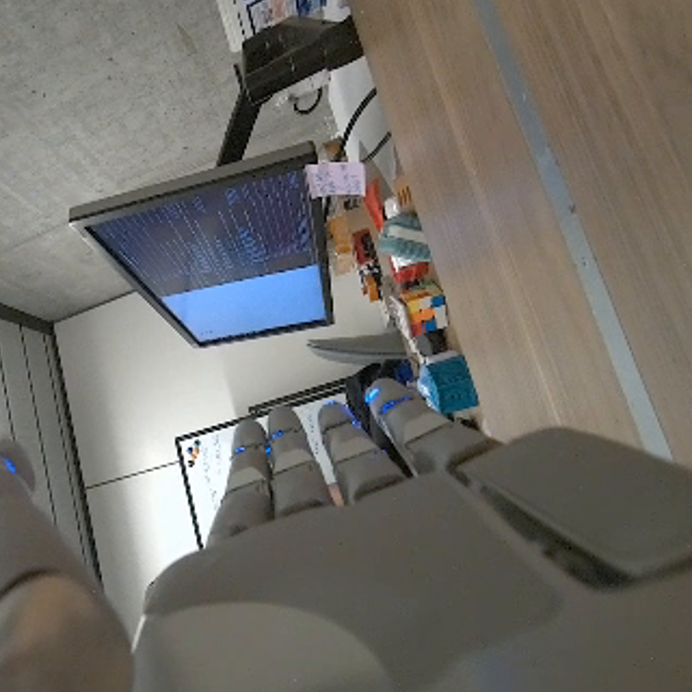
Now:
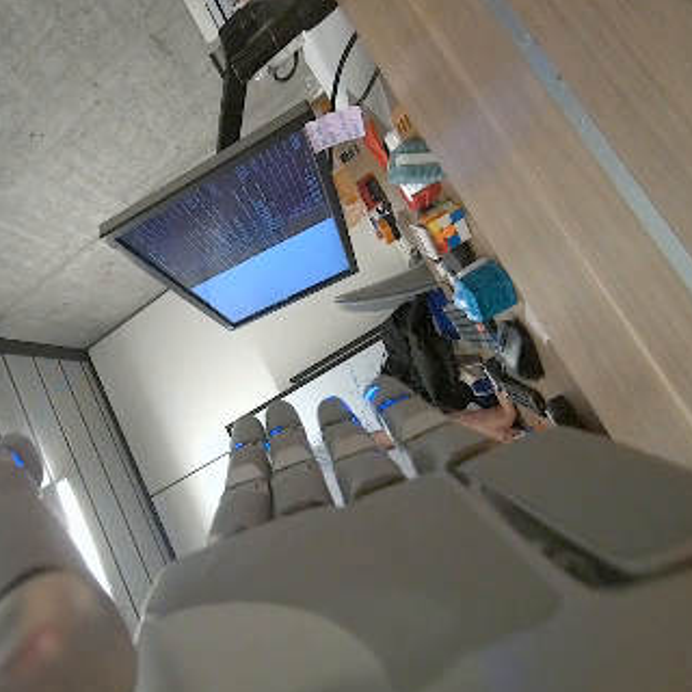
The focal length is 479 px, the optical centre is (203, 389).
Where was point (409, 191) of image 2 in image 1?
[398, 262]
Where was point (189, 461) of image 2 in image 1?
[131, 463]
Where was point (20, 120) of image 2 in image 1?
[24, 72]
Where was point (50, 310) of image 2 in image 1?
[21, 274]
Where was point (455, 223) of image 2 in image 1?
[434, 308]
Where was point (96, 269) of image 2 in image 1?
[78, 246]
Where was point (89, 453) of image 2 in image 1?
[30, 430]
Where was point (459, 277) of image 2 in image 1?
[427, 363]
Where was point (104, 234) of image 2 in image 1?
[75, 219]
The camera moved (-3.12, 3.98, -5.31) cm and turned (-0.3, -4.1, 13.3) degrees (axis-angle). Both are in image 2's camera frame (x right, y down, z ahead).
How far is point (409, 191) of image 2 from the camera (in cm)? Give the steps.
Match in image 1: (398, 262)
Lens distortion: small, but non-square pixels can throw off triangulation
Depth ≈ 80.4 cm
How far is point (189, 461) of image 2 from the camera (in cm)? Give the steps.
Match in image 1: (131, 463)
Lens distortion: small
With the camera's turn undone = (131, 463) rotated by (0.3, 4.1, -13.3) degrees = (184, 470)
Shift in y = 470 - 461 = 9 px, too small to triangulate
Depth ≈ 259.0 cm
